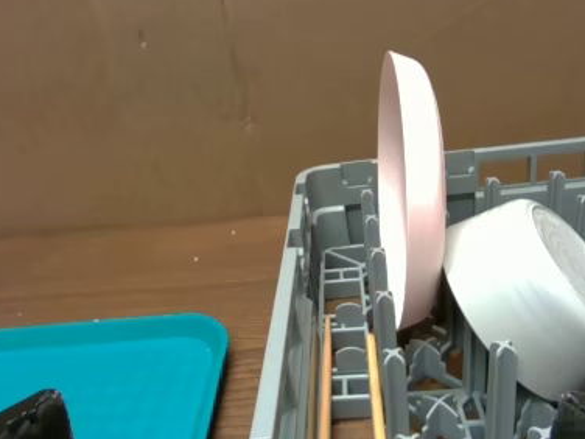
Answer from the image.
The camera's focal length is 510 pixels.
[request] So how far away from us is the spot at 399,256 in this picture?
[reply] 33.8 cm
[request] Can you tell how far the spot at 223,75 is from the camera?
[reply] 58.3 cm
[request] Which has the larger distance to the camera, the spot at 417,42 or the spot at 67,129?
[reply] The spot at 67,129
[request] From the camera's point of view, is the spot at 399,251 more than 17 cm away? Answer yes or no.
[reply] Yes
